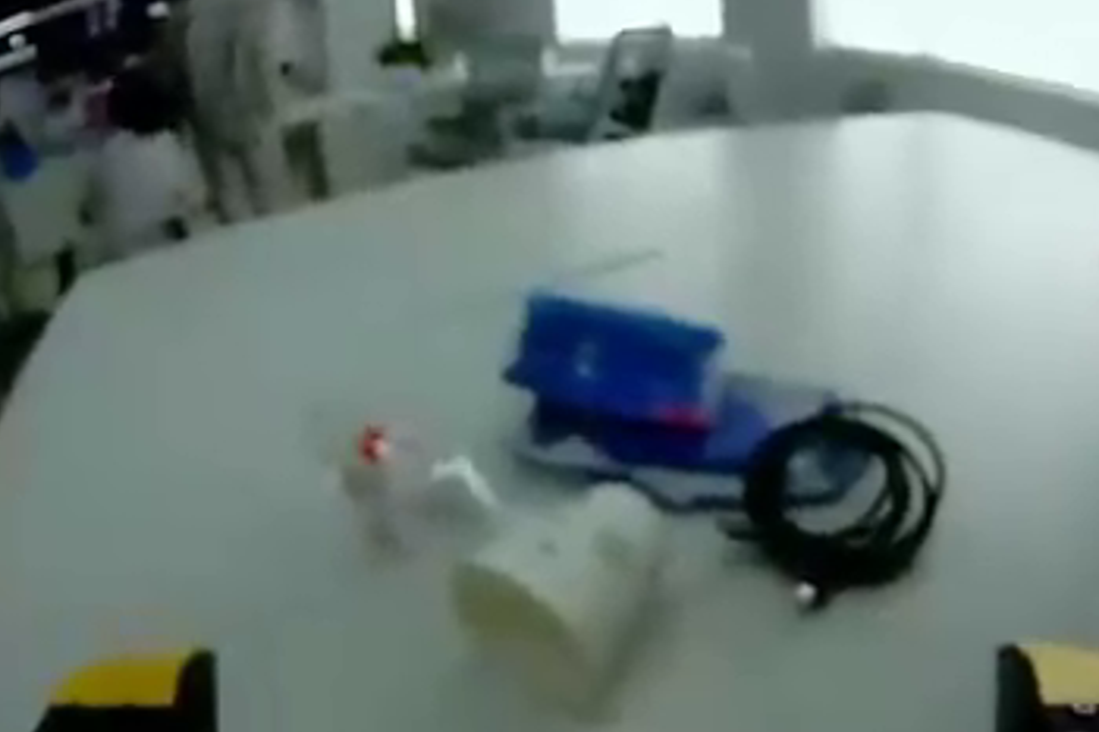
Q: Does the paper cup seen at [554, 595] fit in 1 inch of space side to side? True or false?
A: False
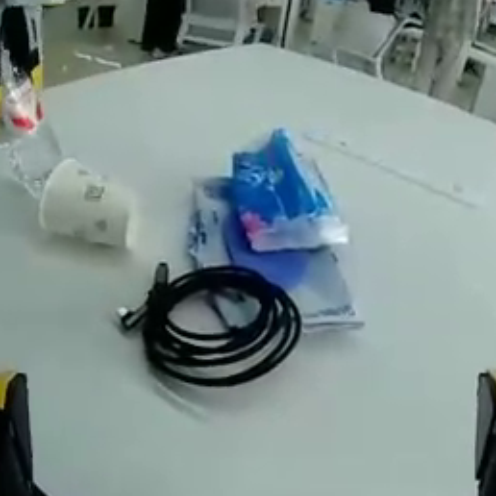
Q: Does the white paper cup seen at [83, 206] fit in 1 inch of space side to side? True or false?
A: False
